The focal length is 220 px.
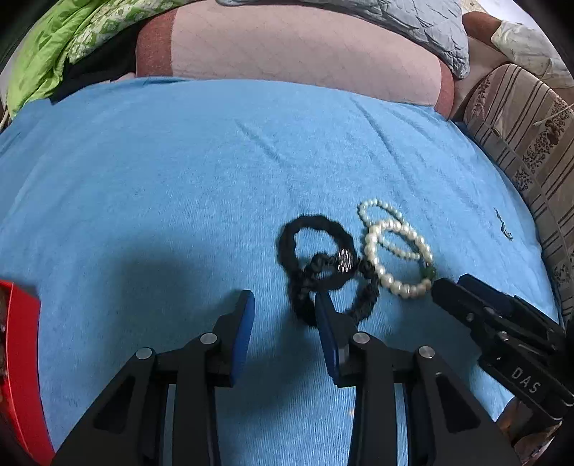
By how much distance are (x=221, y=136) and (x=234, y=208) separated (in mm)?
98

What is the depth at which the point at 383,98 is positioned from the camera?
0.392 meters

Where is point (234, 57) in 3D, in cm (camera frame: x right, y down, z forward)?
(-9.4, -33.6, 29.4)

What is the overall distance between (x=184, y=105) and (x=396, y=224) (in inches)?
11.43

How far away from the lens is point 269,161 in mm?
190

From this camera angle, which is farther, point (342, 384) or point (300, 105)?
point (300, 105)

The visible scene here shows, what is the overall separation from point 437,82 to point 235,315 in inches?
25.63

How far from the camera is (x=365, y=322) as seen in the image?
0.129 m

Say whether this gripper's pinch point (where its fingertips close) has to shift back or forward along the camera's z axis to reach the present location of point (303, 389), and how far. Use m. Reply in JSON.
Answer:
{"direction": "back", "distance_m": 0.028}

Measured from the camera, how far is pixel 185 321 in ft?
0.367

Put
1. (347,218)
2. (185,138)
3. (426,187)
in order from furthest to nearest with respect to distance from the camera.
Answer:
(426,187), (185,138), (347,218)

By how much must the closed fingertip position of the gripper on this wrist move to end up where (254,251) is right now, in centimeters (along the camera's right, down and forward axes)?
(-2.0, -2.7, 1.2)

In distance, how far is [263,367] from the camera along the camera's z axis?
10.7cm

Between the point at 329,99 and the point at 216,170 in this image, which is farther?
the point at 329,99

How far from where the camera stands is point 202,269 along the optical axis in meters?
0.130

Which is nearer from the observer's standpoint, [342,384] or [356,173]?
[342,384]

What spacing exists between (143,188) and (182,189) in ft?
0.122

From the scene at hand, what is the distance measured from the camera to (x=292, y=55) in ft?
1.005

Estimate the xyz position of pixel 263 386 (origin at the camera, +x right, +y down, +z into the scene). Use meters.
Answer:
(-0.012, 0.081, 0.101)

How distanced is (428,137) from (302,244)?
13.39 inches

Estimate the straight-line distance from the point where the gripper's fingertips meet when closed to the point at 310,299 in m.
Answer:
0.016

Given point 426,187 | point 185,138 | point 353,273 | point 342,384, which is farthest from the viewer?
point 426,187

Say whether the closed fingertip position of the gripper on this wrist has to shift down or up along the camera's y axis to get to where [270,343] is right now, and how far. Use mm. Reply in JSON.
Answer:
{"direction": "down", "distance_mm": 24}

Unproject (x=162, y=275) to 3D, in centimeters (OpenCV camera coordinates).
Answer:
(-7.8, 2.3, 12.2)

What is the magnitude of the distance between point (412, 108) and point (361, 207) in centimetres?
41.2

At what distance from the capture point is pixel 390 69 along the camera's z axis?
331mm

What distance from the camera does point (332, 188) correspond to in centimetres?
18.6
